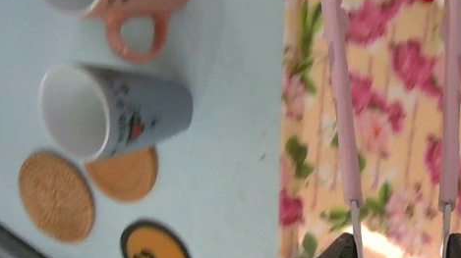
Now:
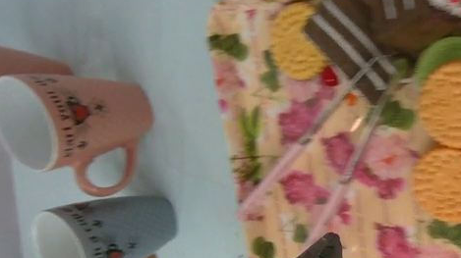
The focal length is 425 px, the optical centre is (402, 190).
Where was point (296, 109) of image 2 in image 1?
[368, 9]
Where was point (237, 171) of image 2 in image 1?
[287, 64]
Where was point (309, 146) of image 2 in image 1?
[373, 49]
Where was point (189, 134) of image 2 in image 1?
[230, 20]
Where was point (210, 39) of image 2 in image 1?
out of view
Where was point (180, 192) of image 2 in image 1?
[204, 82]
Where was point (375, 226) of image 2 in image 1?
[428, 137]
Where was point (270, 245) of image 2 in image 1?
[304, 148]
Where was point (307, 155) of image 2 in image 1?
[369, 58]
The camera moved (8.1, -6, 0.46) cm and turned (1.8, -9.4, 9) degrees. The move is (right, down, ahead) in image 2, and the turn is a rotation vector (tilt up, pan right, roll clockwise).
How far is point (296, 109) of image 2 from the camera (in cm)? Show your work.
Match in image 1: (368, 9)
Lens distortion: small
Without the rotation = (368, 9) rotated by (-1.8, 9.4, -9) degrees = (411, 27)
Disparity in x = 411 - 296 = 115 px
Pixels from centre = 411 - 402 = 9 px
Depth = (focal length * move right - pixels from centre * move ahead) / disparity = (425 * 8.1 - 9 * 0.46) / 115 = (3442.5 - 4.14) / 115 = 3438.36 / 115 = 29.9 cm
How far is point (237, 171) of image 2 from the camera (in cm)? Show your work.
Match in image 1: (287, 64)
Lens distortion: small
Without the rotation = (287, 64) rotated by (-1.8, 9.4, -9) degrees = (343, 96)
Disparity in x = 343 - 237 = 106 px
Pixels from centre = 343 - 402 = -59 px
Depth = (focal length * move right - pixels from centre * move ahead) / disparity = (425 * 8.1 - (-59) * 0.46) / 106 = (3442.5 - (-27.14)) / 106 = 3469.64 / 106 = 32.7 cm
